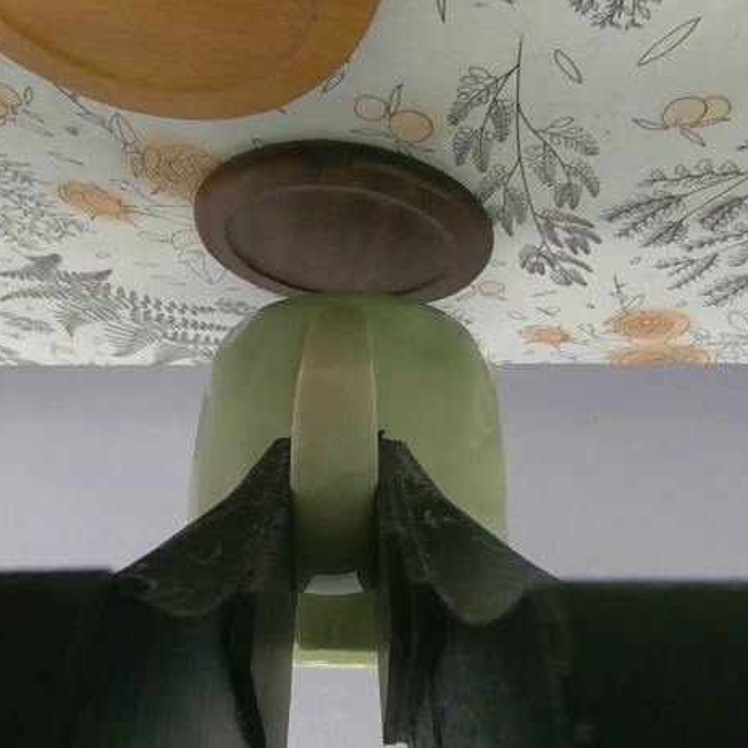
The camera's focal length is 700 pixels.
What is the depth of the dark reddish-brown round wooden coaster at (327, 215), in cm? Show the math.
Actual span ≈ 8.5 cm
Edge pixels: (194, 212), (489, 225)
Span in the image = √((489 − 194)² + (225 − 212)²) = 295 px
Depth = focal length × actual span / span in the image = 700 × 8.5 / 295 = 20.2 cm
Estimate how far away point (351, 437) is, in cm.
11.6
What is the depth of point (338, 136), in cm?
17.1
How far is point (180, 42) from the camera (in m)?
0.137
